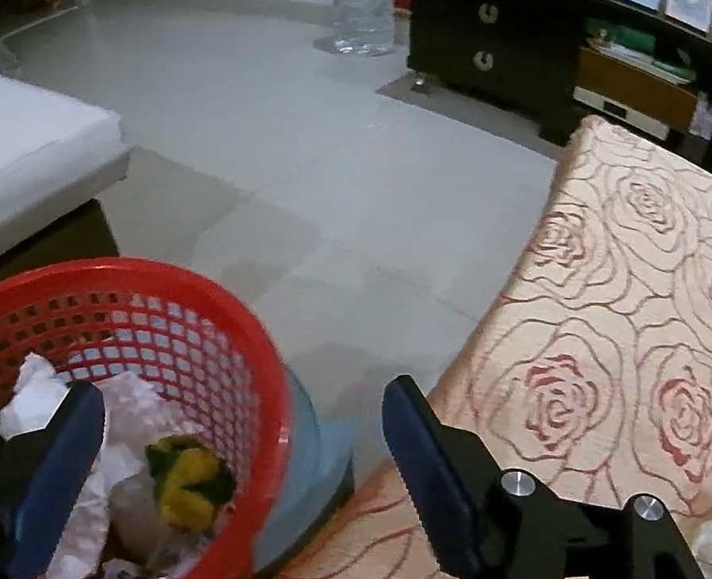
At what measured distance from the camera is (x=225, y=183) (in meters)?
1.091

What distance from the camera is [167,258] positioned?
90.3 cm

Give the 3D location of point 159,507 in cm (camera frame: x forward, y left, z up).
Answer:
(18.7, 8.1, -9.7)

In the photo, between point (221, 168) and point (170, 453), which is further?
point (221, 168)

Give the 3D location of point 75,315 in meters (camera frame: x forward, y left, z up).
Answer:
(0.245, 0.158, -0.016)

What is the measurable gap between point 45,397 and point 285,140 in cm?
112.0

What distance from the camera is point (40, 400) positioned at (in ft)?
0.643

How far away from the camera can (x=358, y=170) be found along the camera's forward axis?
1.138m

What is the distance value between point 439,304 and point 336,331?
0.191 m

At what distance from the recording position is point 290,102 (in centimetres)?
138.7

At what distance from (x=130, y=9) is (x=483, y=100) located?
7.455 ft

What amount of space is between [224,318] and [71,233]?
37.8 centimetres

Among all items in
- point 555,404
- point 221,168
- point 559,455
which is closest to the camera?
point 559,455

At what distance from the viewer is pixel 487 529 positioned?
75 millimetres

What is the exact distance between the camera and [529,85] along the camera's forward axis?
1.225 metres

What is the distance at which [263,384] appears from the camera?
0.604 ft

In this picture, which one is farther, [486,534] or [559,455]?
[559,455]
